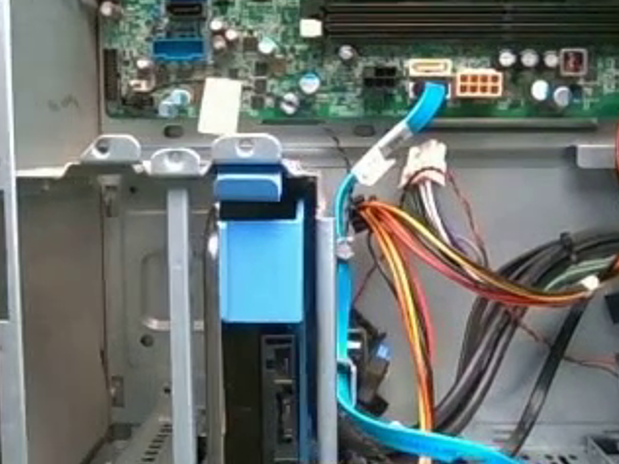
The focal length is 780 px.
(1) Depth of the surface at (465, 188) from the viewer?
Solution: Roughly 13.8 inches from the viewpoint.
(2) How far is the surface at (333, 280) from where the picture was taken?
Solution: About 8.3 inches from the camera.
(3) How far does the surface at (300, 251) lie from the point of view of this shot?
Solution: Looks like 7.9 inches.
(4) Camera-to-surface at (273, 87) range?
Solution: 13.2 inches from the camera.
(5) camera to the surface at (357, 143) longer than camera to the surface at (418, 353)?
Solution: yes
